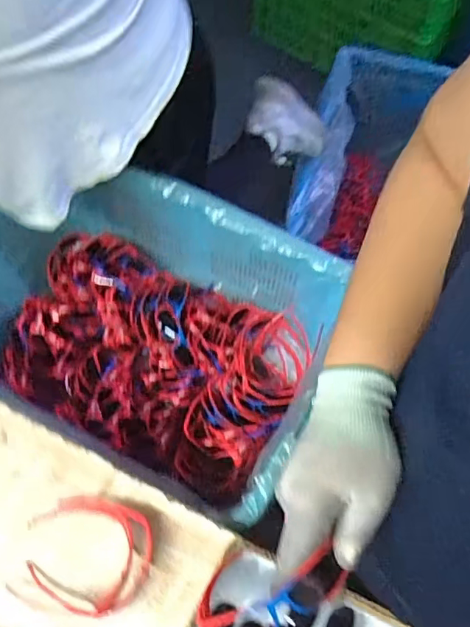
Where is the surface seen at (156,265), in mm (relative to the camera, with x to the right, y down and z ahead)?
(-159, -67, 1066)

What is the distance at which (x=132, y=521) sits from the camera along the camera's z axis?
57.9 centimetres

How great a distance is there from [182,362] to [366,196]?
0.972m

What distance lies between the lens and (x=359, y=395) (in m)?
0.346

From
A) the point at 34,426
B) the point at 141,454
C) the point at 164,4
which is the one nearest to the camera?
the point at 34,426

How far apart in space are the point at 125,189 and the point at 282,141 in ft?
1.600

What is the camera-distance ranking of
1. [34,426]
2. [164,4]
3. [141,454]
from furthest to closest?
[141,454]
[164,4]
[34,426]

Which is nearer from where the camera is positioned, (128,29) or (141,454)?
(128,29)

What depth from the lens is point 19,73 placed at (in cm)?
61.3

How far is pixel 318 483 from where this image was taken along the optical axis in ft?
1.050

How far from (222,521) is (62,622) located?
22.3cm

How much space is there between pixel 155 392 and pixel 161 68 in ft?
1.717

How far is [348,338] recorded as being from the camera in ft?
1.225

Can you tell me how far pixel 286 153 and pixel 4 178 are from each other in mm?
714

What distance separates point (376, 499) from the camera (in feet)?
1.035

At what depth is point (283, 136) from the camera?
125.8cm

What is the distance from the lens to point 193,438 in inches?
32.87

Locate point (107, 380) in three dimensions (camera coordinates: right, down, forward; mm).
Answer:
(-249, 152, 973)

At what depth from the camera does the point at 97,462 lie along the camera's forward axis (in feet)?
2.037

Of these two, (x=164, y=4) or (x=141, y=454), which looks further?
(x=141, y=454)

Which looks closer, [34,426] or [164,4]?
[34,426]

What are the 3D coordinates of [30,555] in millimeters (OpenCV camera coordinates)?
(-251, 303, 564)

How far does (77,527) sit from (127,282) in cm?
53.7
